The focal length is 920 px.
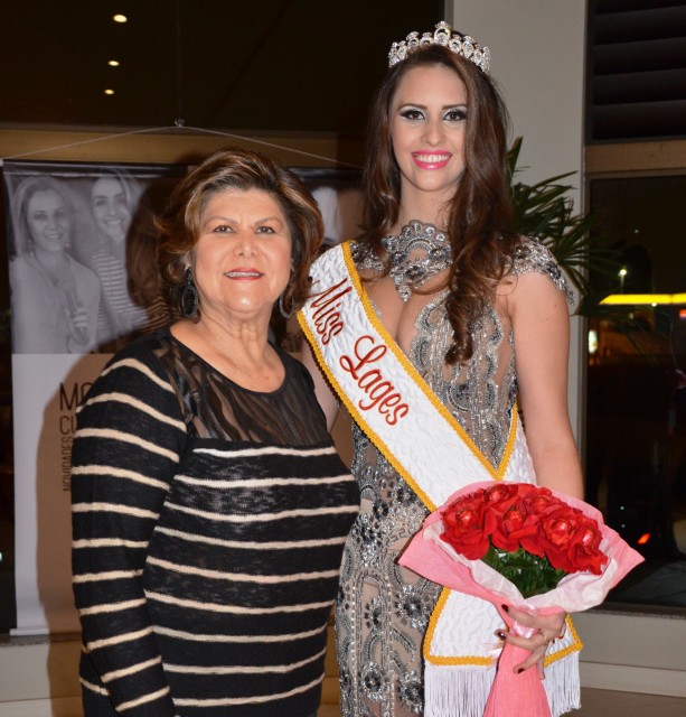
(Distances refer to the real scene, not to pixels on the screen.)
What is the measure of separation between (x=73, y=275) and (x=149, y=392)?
2206 mm

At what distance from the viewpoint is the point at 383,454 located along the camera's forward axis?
177 centimetres

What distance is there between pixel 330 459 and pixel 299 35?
2.63m

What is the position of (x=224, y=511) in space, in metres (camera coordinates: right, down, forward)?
(-0.17, 0.22, 1.30)

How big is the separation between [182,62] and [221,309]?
2.41 metres

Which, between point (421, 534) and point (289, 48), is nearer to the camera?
point (421, 534)

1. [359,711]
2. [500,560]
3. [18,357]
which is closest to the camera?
[500,560]

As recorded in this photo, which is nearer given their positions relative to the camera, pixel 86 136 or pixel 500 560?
pixel 500 560

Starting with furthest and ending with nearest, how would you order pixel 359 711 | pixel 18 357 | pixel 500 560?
1. pixel 18 357
2. pixel 359 711
3. pixel 500 560

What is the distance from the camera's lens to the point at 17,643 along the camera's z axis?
3.43 m

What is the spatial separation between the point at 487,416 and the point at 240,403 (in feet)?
1.80

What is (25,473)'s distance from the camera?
332 centimetres

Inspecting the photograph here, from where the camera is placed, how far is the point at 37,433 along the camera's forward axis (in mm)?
3316

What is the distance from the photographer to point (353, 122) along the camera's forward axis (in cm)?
375

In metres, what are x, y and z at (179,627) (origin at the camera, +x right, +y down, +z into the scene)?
(-0.23, 0.38, 1.30)

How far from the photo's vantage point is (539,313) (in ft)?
5.48

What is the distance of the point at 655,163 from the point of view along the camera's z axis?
3.80 meters

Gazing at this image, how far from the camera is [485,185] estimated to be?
1758mm

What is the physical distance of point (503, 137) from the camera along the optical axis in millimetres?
1781

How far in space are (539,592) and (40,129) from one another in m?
2.80

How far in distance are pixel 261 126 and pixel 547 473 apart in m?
2.38

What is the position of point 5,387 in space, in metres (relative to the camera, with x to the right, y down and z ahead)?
(-1.27, 0.11, 3.46)

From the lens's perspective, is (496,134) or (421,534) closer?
(421,534)
